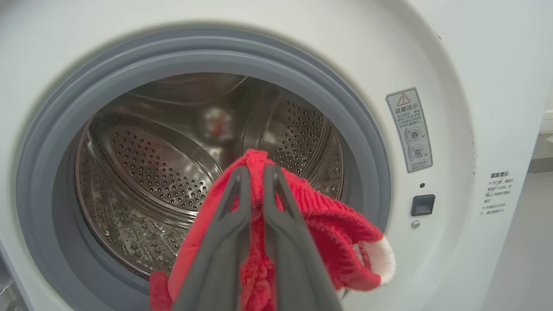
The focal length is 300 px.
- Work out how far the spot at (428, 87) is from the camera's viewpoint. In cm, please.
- around 22.5 cm
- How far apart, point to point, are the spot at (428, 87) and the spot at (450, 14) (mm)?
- around 55 mm
